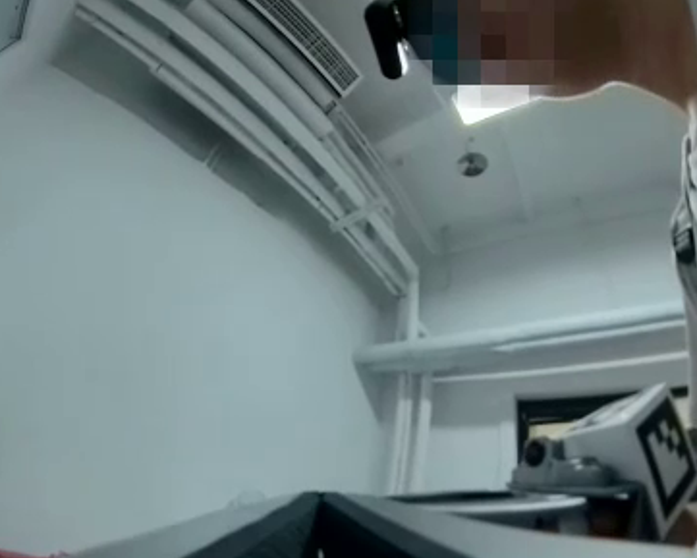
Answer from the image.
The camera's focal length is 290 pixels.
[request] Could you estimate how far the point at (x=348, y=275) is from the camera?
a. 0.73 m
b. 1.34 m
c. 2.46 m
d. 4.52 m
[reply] c. 2.46 m
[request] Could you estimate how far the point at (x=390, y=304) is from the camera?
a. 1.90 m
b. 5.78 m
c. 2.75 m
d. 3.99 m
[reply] c. 2.75 m
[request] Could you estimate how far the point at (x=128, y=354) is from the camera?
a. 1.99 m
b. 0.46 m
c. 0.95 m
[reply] c. 0.95 m
